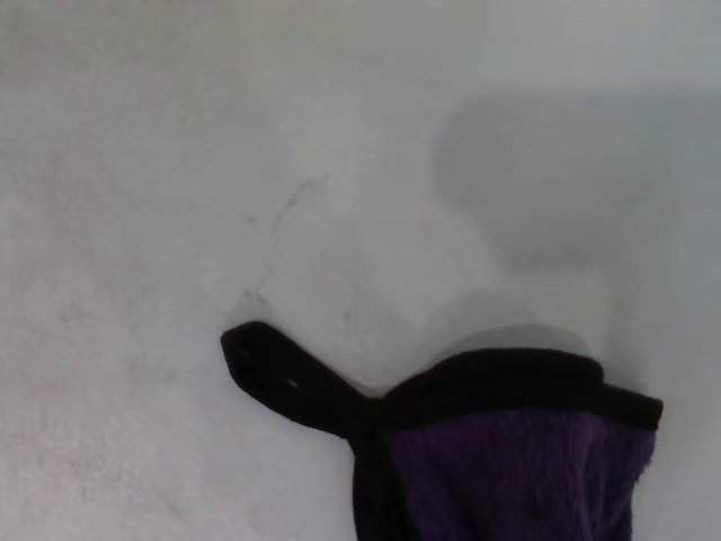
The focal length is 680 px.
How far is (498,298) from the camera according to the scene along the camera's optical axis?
0.677ft

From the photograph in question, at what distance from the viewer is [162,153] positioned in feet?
0.64

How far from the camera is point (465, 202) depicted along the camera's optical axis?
20.9cm

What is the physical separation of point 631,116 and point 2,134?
18.4 cm

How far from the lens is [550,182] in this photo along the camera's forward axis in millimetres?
210

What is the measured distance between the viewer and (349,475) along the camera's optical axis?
0.20m

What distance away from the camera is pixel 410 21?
20.6 centimetres

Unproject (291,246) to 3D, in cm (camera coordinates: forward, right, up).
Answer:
(19.9, -2.2, 0.8)

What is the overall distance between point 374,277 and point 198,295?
51mm

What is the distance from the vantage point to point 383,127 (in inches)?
7.99

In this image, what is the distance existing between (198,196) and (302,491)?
0.09 meters

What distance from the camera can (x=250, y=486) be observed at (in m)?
0.20

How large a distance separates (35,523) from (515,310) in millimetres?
149

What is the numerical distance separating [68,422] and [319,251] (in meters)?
0.08

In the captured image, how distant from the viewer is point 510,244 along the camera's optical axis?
0.21 m

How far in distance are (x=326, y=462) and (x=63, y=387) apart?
3.02 inches

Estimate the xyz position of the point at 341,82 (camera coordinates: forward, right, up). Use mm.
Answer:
(201, -8, 56)

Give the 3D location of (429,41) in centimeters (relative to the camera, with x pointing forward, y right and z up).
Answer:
(20.7, 1.9, 7.0)
